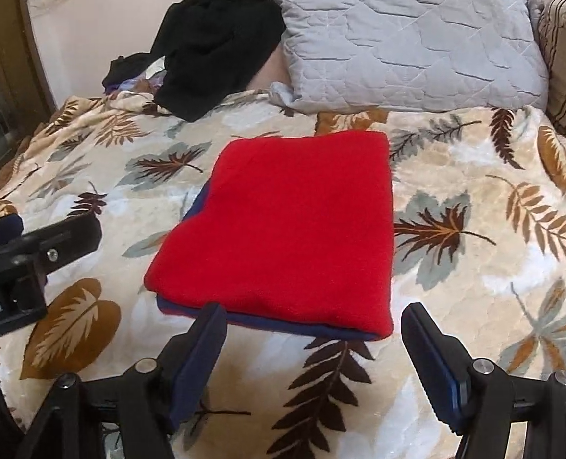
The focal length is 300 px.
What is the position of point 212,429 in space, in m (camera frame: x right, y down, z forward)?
(-0.054, 0.144, 0.179)

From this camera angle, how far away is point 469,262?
257 millimetres

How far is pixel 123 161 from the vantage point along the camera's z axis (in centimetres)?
47.2

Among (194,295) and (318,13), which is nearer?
(194,295)

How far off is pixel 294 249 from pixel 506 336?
20.0 centimetres

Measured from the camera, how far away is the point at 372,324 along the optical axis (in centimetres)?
20.3

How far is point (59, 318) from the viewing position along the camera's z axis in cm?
25.3

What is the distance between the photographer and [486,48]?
0.404 metres

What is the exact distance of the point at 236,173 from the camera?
0.321m

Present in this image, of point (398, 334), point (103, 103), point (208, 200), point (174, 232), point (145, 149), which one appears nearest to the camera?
point (398, 334)

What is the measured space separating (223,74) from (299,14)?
0.210 metres

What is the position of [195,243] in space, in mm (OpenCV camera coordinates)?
(-75, 12, 251)

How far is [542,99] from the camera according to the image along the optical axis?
15.95 inches

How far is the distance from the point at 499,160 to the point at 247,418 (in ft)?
1.531

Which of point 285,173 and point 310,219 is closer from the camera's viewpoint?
point 310,219

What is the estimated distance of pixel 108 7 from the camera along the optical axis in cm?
75.9

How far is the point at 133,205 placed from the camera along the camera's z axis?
0.379m

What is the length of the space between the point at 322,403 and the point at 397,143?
0.370 m

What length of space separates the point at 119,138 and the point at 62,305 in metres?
0.390

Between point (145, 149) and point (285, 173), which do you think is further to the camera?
point (145, 149)

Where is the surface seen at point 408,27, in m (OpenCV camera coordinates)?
(0.223, -0.373, 0.427)

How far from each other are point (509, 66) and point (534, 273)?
1.463 ft

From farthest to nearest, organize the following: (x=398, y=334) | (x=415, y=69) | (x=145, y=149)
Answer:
(x=145, y=149) > (x=415, y=69) > (x=398, y=334)
